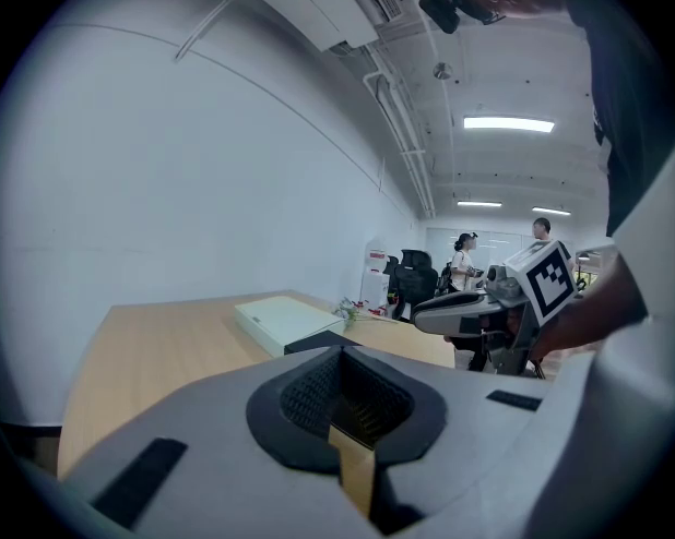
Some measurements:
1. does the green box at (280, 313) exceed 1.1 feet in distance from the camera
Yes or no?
Yes
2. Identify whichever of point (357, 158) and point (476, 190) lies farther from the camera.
Point (476, 190)
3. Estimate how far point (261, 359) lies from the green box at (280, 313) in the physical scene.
0.6 feet
